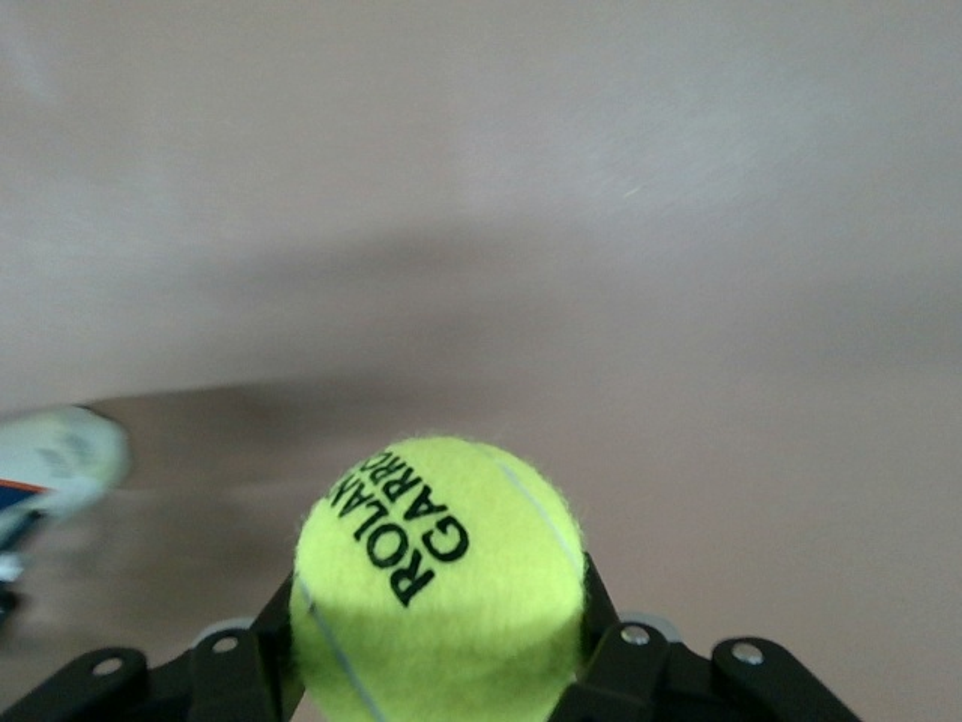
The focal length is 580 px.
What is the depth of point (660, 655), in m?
0.105
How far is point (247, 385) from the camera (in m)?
0.429
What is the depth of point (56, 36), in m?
0.376
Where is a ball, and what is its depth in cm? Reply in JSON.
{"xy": [439, 587], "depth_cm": 10.1}
